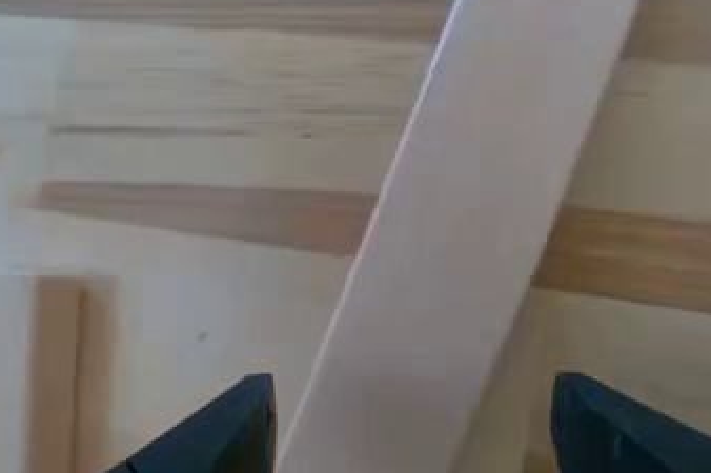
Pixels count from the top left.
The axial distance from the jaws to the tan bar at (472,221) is 2 cm.
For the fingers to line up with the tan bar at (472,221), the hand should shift 1 cm to the right.
